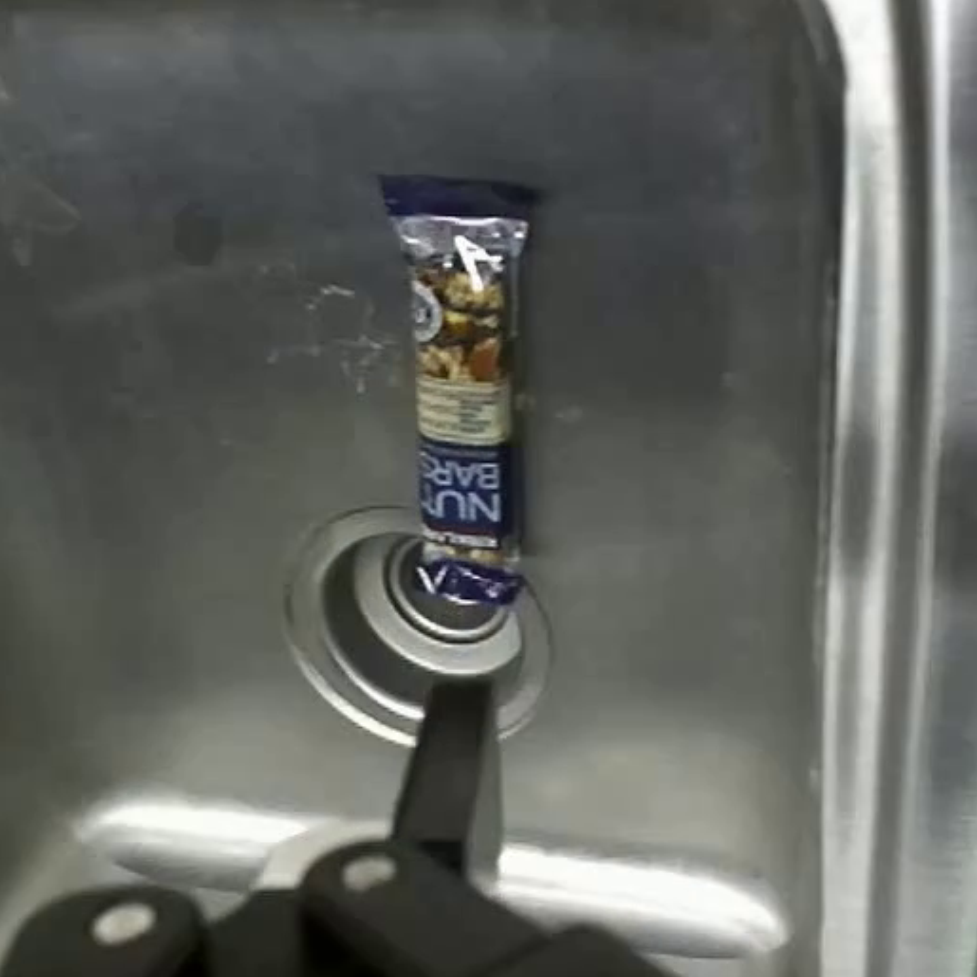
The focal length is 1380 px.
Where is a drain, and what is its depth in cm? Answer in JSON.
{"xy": [391, 638], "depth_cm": 59.5}
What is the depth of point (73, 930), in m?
0.11
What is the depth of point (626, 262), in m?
0.45
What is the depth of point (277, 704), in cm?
59.9
